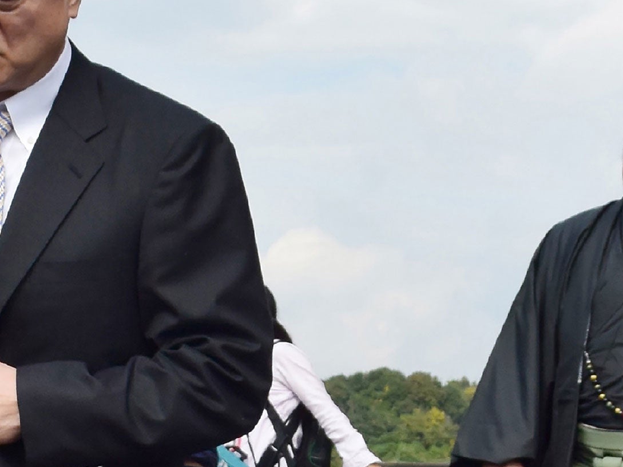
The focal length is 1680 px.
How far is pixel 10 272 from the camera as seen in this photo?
241 centimetres

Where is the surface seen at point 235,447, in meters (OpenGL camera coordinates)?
(-0.31, -0.88, -6.89)

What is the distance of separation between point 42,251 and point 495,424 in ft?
8.44

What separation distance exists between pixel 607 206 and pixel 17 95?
2.83 m

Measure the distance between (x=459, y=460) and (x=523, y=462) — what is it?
0.20 meters

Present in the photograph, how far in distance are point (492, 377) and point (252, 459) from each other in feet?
7.11

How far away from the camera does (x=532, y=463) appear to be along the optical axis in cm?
479

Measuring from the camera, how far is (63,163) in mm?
2514

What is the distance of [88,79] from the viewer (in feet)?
8.78

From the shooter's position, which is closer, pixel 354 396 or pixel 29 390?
pixel 29 390

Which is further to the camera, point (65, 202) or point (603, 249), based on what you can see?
point (603, 249)

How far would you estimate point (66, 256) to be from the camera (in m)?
2.43

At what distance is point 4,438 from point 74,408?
112 mm

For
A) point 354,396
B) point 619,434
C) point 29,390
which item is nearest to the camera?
point 29,390

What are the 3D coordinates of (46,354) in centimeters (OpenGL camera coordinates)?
(-39, -18, -244)

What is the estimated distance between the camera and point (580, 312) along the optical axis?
4813mm

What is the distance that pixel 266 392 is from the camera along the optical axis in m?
2.59

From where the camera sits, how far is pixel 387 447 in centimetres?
7073

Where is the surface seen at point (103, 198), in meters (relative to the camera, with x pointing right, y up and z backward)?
(-0.31, 0.05, -2.48)

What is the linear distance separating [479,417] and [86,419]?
8.49 ft

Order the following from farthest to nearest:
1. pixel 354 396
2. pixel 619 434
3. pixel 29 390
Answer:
pixel 354 396 → pixel 619 434 → pixel 29 390

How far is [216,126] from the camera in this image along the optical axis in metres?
2.60

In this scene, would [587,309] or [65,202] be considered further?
[587,309]
